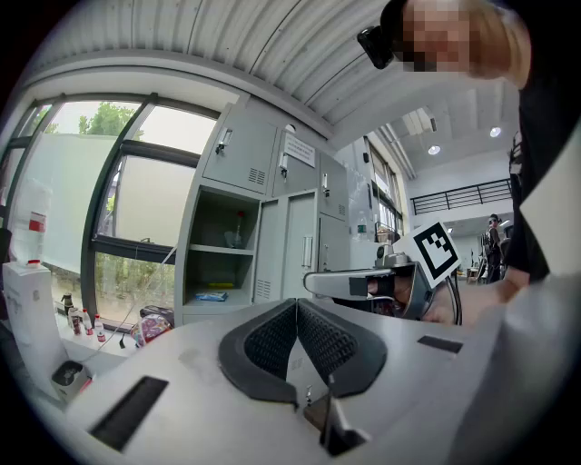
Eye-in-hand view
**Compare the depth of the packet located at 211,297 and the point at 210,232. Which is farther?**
The point at 210,232

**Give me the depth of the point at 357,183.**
Roughly 114.9 cm

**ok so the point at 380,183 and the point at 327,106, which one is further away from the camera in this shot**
The point at 380,183

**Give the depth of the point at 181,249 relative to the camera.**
Roughly 36.8 cm

